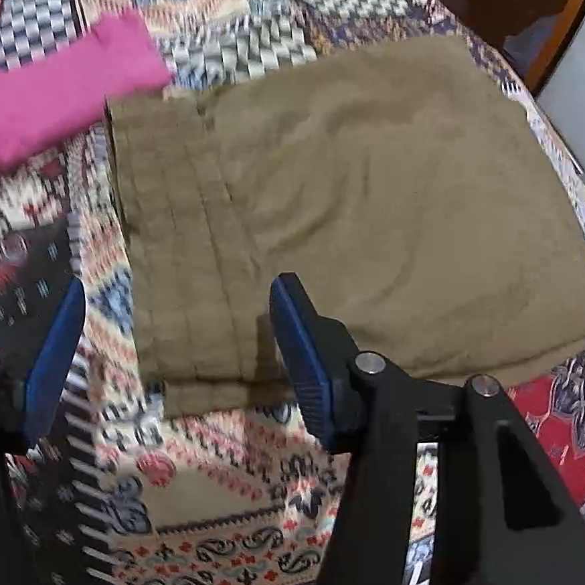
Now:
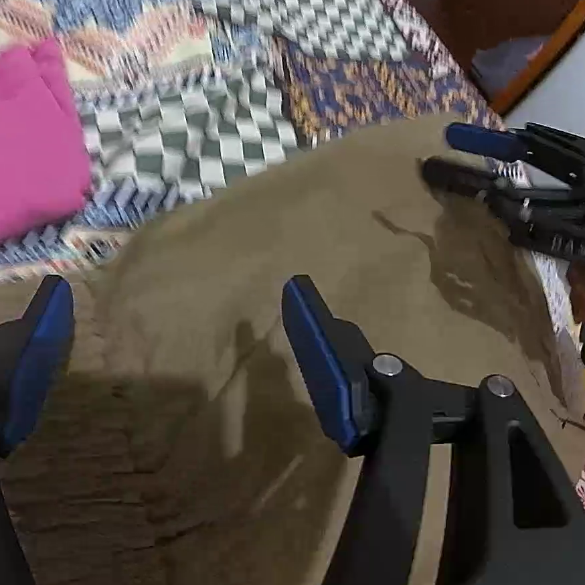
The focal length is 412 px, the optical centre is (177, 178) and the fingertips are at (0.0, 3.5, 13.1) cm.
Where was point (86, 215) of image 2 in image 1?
[174, 83]
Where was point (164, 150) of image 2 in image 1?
[222, 53]
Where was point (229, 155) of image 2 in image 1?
[268, 62]
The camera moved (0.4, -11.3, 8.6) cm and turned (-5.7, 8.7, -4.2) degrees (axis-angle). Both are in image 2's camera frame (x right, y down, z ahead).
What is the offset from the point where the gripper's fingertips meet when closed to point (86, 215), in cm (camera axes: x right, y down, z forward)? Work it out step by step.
Match in image 1: (174, 83)
Lens distortion: small
Corrected for the turn = (174, 83) rotated by (5.7, -8.7, 4.2) degrees = (119, 35)
Parallax in y = 35 - 215 = -180 px
Pixels from centre = 35 - 178 = -143 px
Depth = (focal length * move down - pixels from centre * move ahead) / parallax = (412 * (-11.3) - (-143) * 8.6) / (-180) = (-4655.6 - (-1229.8)) / (-180) = -3425.8 / (-180) = 19.0 cm
Right of the camera = (x - centre x) * depth / focal length = (86 - 177) * 19.0 / 412 = -4.2 cm
Down from the camera = (y - centre y) * depth / focal length = (215 - 178) * 19.0 / 412 = 1.7 cm
Offset = (right, down, depth) - fingertips = (-4.2, 1.7, 19.0) - (0.0, 3.5, 13.1) = (-4.2, -1.8, 5.9) cm
Between the fingers? no
